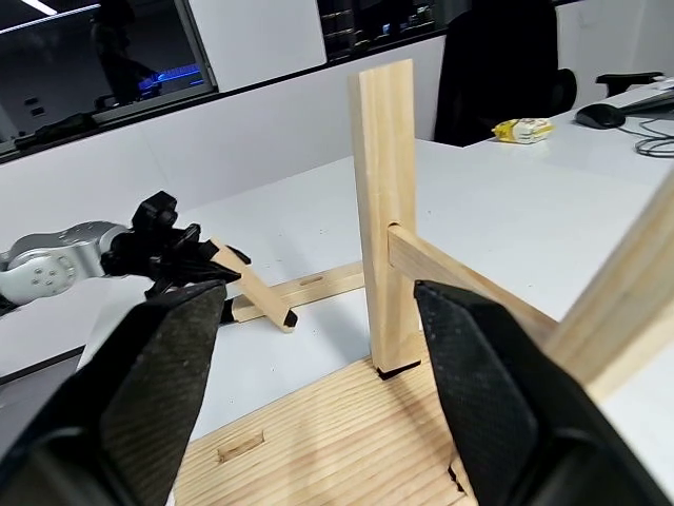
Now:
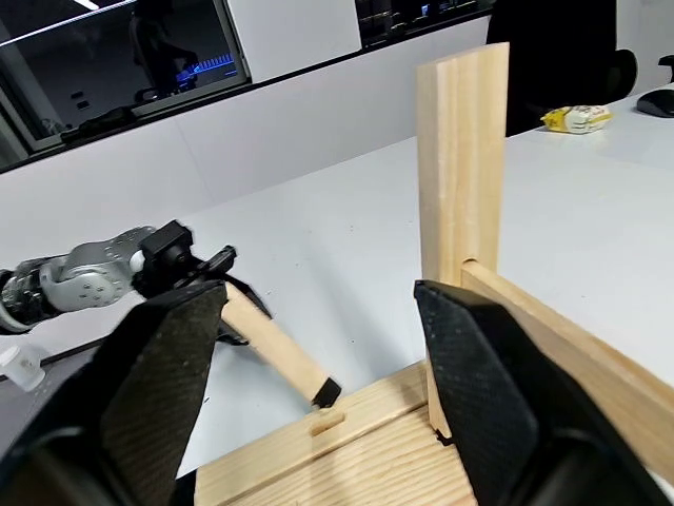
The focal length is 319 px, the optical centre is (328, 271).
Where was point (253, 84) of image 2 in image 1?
[220, 93]
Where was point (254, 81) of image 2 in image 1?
[221, 90]
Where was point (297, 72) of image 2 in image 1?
[265, 82]
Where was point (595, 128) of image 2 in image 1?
[539, 138]
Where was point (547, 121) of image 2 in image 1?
[497, 133]
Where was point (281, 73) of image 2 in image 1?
[249, 83]
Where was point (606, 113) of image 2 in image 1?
[548, 125]
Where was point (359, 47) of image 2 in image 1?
[324, 61]
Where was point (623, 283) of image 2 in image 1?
[565, 271]
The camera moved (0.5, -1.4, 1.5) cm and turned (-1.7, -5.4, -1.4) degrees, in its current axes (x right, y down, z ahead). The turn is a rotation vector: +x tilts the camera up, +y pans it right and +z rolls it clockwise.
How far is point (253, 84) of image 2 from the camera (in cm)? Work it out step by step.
Match in image 1: (220, 93)
Lens distortion: small
Corrected for the turn = (220, 93) rotated by (1.7, 5.4, 1.4) degrees = (255, 83)
Shift in x = 255 - 253 = 2 px, too small to triangulate
Estimated depth ≈ 125.9 cm
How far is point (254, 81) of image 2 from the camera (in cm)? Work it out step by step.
Match in image 1: (221, 90)
Lens distortion: small
Corrected for the turn = (221, 90) rotated by (1.7, 5.4, 1.4) degrees = (256, 80)
Shift in x = 256 - 254 = 2 px, too small to triangulate
Estimated depth ≈ 124.1 cm
